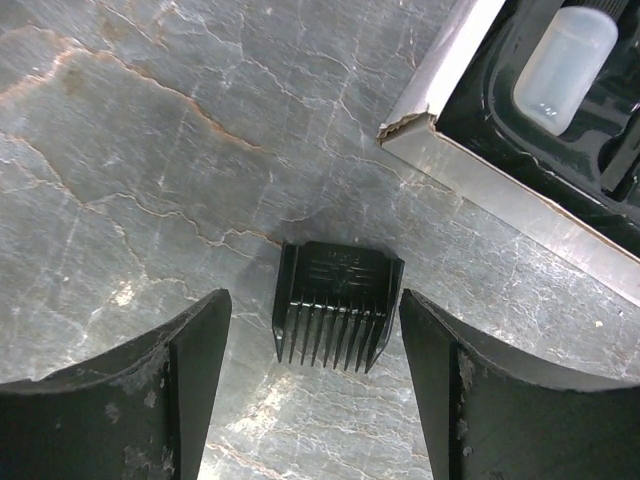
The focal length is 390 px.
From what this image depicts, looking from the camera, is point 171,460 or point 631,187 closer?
point 171,460

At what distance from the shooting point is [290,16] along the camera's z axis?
150mm

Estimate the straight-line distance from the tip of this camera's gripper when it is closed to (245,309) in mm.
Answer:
33

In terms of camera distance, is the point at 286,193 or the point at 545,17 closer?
the point at 545,17

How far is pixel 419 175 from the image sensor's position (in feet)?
0.527

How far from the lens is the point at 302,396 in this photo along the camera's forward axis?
171 millimetres

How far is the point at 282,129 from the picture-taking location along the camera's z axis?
155 mm

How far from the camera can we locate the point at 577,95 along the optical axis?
108 mm

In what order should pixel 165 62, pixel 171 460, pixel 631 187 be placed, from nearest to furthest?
1. pixel 171 460
2. pixel 631 187
3. pixel 165 62

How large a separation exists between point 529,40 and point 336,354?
13.0 cm

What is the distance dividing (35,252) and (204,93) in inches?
3.69

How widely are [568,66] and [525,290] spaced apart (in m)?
0.096

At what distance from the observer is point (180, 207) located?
157mm

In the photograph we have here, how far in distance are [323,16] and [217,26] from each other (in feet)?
0.134

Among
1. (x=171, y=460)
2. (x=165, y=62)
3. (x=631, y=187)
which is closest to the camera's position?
(x=171, y=460)

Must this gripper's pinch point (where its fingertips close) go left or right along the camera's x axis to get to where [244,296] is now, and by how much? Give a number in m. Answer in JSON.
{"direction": "left", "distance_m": 0.029}

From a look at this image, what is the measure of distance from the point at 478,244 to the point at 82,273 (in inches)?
6.50

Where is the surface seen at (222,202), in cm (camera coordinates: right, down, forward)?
(-3.9, -1.6, 15.8)

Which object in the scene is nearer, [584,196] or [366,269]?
[584,196]

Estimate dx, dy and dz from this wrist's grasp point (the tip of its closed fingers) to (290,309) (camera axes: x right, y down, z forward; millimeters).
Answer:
(-9, 6, 6)

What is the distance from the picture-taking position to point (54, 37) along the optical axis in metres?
0.146

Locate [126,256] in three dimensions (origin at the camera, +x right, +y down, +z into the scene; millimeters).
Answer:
(-78, 6, 159)

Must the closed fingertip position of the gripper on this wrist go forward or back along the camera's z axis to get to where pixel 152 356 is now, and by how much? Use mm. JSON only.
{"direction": "back", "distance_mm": 65}

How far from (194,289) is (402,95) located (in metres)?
0.112

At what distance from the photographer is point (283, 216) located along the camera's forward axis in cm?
16.0

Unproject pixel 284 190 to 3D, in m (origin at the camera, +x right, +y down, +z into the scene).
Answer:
(-0.014, -0.020, 0.158)

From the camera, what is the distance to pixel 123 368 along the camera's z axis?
76 millimetres
